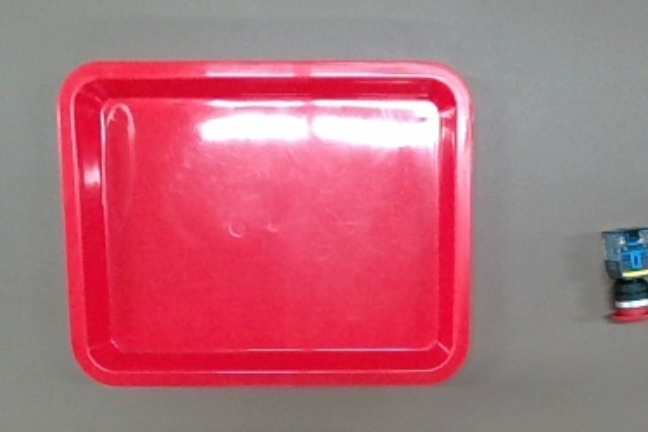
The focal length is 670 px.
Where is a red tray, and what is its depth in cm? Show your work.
Pixel: (268, 232)
Opposite edges: (64, 224), (469, 224)
Apparent span = 469 − 64 = 405 px
Actual span ≈ 33.0 cm
Depth = focal length × actual span / apparent span = 670 × 33.0 / 405 = 54.6 cm
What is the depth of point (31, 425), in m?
0.596
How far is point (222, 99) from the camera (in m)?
0.557
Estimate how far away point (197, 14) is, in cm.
54.8
